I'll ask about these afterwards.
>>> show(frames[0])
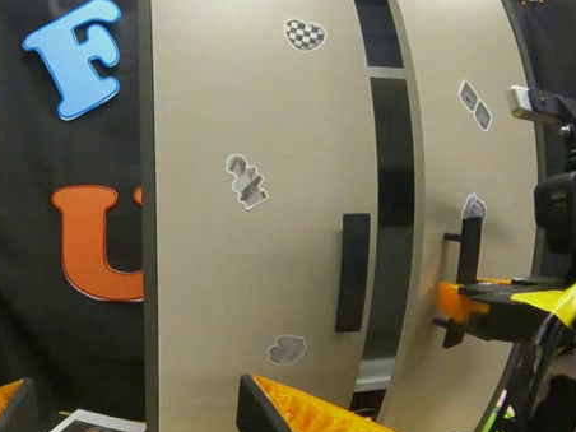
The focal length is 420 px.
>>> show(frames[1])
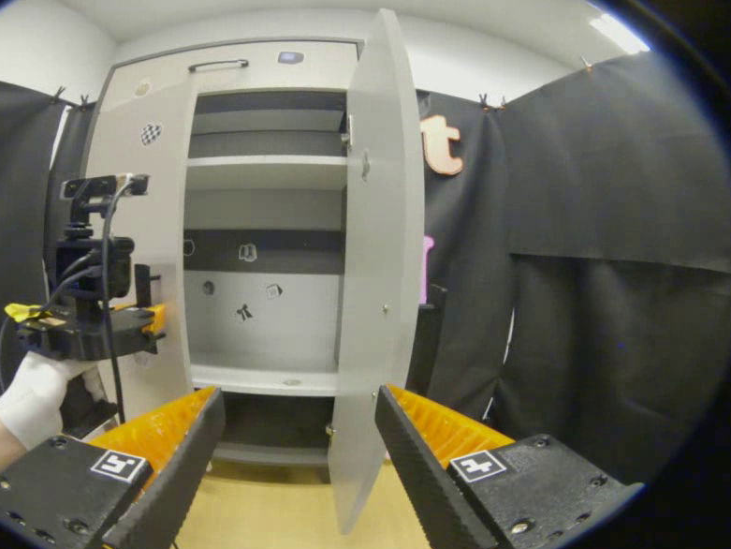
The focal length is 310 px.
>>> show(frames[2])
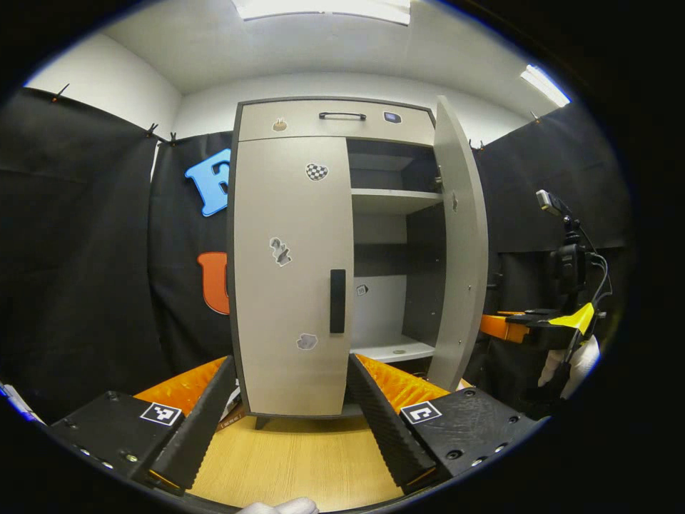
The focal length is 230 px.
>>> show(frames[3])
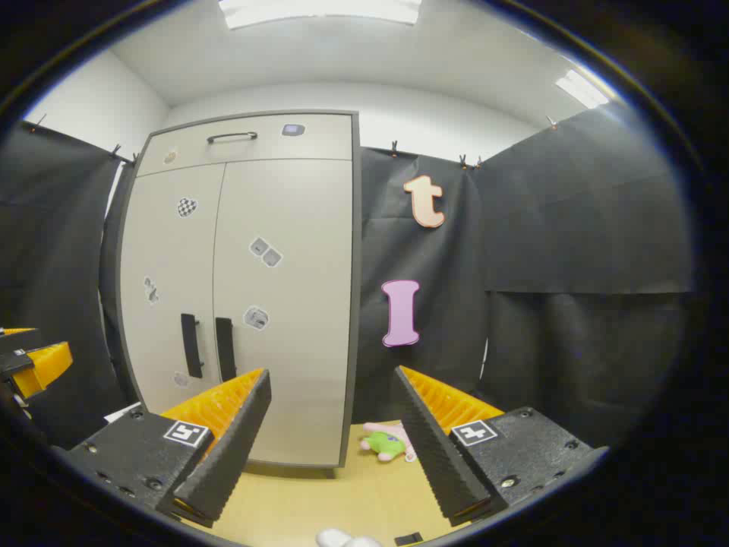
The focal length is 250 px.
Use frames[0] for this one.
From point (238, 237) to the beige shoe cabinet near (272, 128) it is 0.128 meters.
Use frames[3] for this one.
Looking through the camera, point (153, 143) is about 0.330 meters away.
